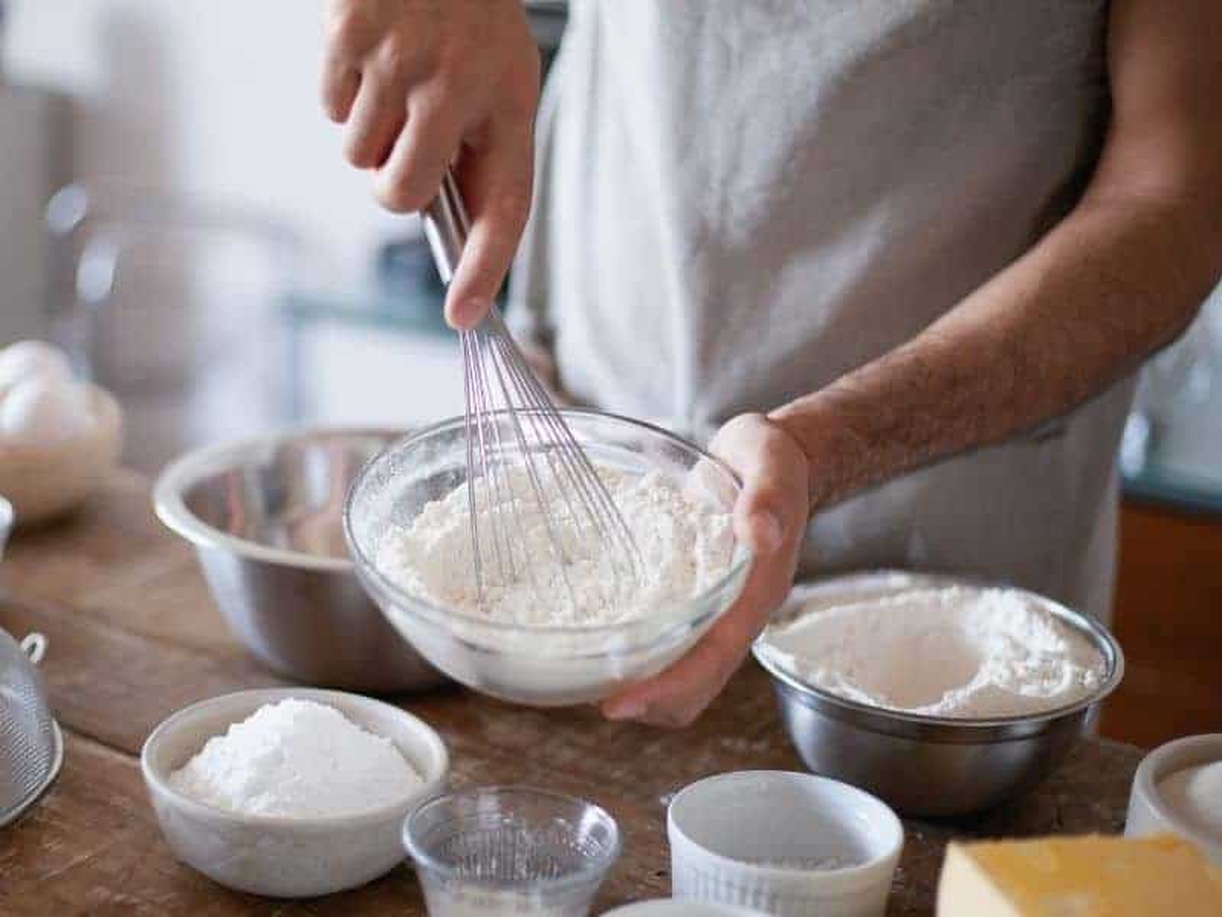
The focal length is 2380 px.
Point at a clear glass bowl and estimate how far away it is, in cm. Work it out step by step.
Location: (536, 645)
Edge pixels: (350, 547), (738, 593)
Apparent size = sqrt((738 - 350)^2 + (593 - 547)^2) = 391 px
Real size: about 17.8 cm
Distance from the camera = focal length * real size / apparent size = 2380 * 17.8 / 391 = 108.3 cm
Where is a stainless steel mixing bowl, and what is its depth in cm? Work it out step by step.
Location: (937, 743)
Edge pixels: (793, 740), (1092, 722)
Apparent size = sqrt((1092 - 793)^2 + (740 - 722)^2) = 300 px
Real size: about 15.7 cm
Distance from the camera = focal length * real size / apparent size = 2380 * 15.7 / 300 = 124.6 cm
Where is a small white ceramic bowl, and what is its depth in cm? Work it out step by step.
Location: (284, 838)
Edge pixels: (153, 804), (443, 789)
Apparent size = sqrt((443 - 153)^2 + (804 - 789)^2) = 290 px
Real size: about 14.1 cm
Distance from the camera = focal length * real size / apparent size = 2380 * 14.1 / 290 = 115.7 cm
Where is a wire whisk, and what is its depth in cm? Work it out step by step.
Location: (526, 459)
Edge pixels: (446, 174), (578, 615)
Apparent size = sqrt((578 - 446)^2 + (615 - 174)^2) = 460 px
Real size: about 22.9 cm
Distance from the camera = focal length * real size / apparent size = 2380 * 22.9 / 460 = 118.5 cm
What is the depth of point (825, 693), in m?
1.241
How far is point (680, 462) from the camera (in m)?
1.198
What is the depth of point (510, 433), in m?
1.216
